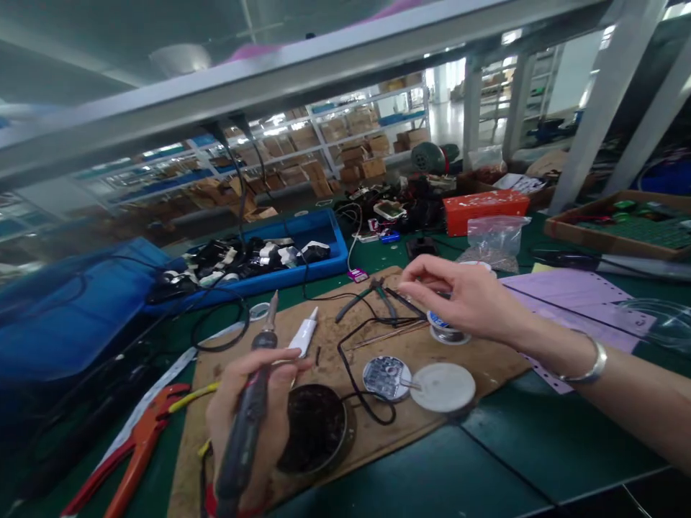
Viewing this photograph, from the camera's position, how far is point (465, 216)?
1.689 feet

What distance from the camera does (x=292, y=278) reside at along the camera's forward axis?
1.696 ft

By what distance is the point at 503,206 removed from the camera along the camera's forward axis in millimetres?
487

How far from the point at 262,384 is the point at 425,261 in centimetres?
19.4

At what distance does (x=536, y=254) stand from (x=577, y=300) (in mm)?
127

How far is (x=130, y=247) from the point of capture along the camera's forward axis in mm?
612

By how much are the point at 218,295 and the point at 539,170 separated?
0.90m

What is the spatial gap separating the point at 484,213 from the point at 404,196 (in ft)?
0.81

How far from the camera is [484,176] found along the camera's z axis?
0.68 m

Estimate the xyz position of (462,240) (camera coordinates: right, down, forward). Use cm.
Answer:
(29.7, -6.2, 55.9)

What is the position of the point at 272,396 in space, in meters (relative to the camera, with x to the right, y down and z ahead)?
(-0.060, 0.149, 0.187)

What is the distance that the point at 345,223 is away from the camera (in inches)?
30.06

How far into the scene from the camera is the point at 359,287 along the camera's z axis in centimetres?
48.3

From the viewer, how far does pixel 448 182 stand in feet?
2.37

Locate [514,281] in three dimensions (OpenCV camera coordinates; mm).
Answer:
(311, 55, 405)

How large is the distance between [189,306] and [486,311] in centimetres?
58.6

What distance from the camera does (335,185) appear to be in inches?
149.39

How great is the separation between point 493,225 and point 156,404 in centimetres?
77.7
